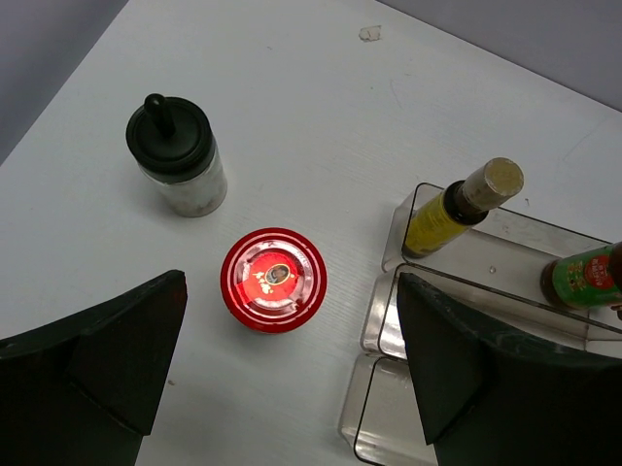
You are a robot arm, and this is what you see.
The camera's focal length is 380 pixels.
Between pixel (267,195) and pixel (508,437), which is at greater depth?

pixel (267,195)

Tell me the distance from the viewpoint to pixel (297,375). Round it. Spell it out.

thirty-five centimetres

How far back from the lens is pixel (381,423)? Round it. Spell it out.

thirty-four centimetres

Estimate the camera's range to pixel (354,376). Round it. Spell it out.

thirty-five centimetres

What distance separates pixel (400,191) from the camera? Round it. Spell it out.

forty centimetres

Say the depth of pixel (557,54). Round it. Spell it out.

forty-three centimetres

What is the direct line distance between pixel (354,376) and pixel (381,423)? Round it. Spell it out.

five centimetres

